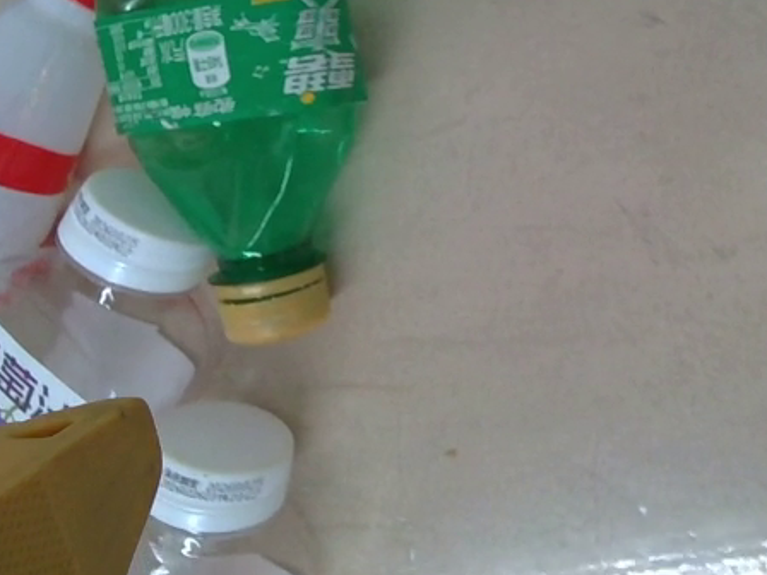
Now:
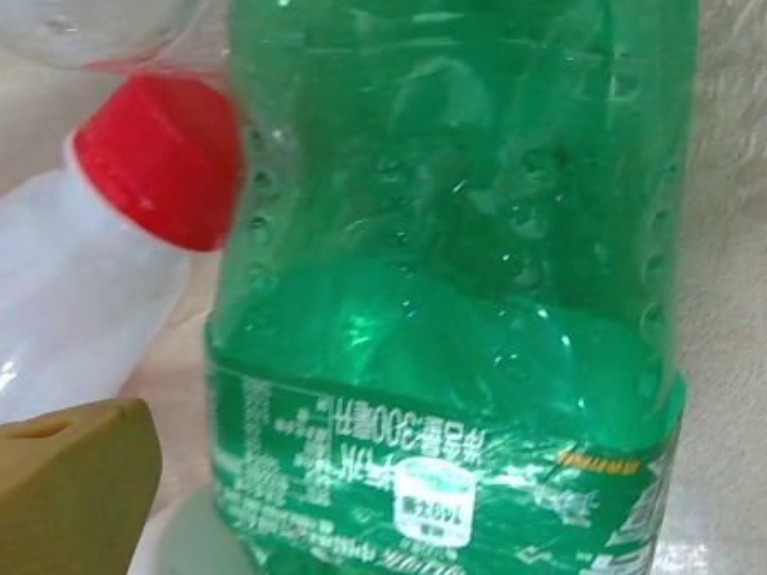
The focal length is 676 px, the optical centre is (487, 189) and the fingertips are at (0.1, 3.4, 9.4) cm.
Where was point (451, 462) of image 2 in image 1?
[209, 30]
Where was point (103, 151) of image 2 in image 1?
out of view
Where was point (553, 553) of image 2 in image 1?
[269, 65]
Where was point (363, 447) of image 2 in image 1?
[169, 40]
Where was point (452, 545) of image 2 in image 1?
[223, 83]
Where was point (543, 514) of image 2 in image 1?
[255, 40]
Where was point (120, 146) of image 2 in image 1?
out of view
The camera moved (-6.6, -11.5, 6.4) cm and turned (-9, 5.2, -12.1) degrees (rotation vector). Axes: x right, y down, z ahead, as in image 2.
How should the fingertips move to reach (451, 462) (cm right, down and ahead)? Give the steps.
Match in image 1: (209, 30)
Lens distortion: small
With the camera's turn undone = (209, 30) rotated by (9, -5.2, 12.1) degrees = (171, -165)
Disparity in y = -165 − 462 = -627 px
Pixels from centre = -165 − 189 = -354 px
Depth = (focal length × move down − pixels from centre × move ahead) ÷ disparity = (676 × (-11.5) − (-354) × 6.4) ÷ (-627) = (-7774 − (-2265.6)) ÷ (-627) = -5508.4 ÷ (-627) = 8.8 cm
Right of the camera = (x − centre x) × depth ÷ focal length = (451 − 487) × 8.8 ÷ 676 = -0.5 cm
Down from the camera = (y − centre y) × depth ÷ focal length = (462 − 189) × 8.8 ÷ 676 = 3.6 cm
From the fingertips = (right, down, depth) − fingertips = (-0.5, 3.6, 8.8) − (0.1, 3.4, 9.4) = (-0.6, 0.2, -0.6) cm
Between the fingers? yes
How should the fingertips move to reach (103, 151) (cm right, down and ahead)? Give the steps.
Match in image 1: out of view, so can't triangulate
Estimated depth ≈ 10.4 cm
Right of the camera = (x − centre x) × depth ÷ focal length = (103 − 487) × 10.4 ÷ 676 = -5.9 cm
Down from the camera = (y − centre y) × depth ÷ focal length = (151 − 189) × 10.4 ÷ 676 = -0.6 cm
From the fingertips = (right, down, depth) − fingertips = (-5.9, -0.6, 10.4) − (0.1, 3.4, 9.4) = (-6.0, -4.0, 1.0) cm
Between the fingers? no
